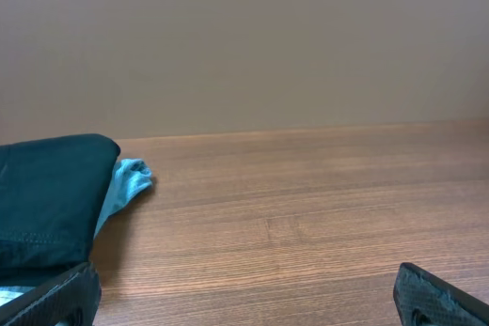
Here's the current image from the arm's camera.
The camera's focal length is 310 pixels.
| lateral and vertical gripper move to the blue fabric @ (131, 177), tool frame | left 16.0 cm / down 11.7 cm |
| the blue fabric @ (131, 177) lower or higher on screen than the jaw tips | higher |
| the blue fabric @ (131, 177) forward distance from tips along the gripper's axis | 29.4 cm |
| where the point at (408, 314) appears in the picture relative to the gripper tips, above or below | below |
